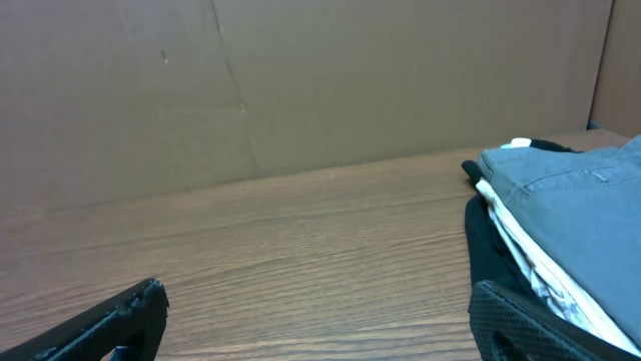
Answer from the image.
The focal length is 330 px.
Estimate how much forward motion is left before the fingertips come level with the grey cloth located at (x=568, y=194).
21 centimeters
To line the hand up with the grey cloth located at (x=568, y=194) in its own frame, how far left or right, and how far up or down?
right by 24 centimeters and down by 7 centimeters
